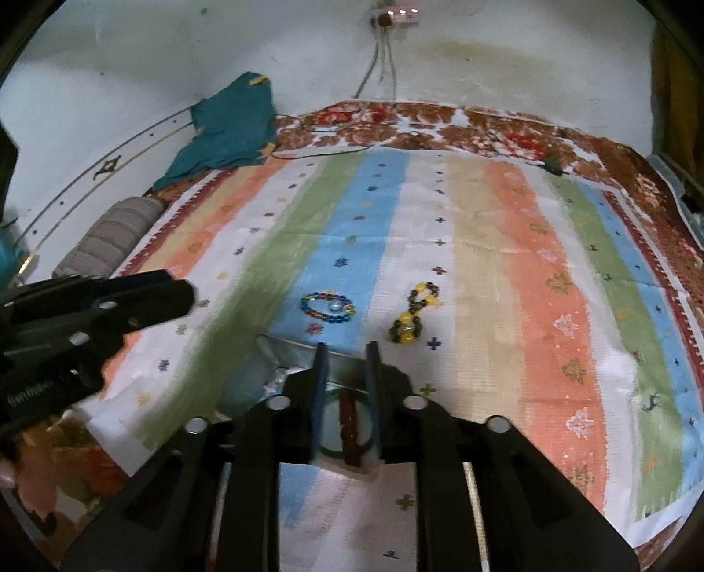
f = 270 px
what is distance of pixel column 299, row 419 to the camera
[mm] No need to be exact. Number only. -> 73
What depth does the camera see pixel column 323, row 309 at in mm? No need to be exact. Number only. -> 346
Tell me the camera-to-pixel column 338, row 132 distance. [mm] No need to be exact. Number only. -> 813
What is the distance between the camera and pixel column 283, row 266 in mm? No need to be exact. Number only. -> 408
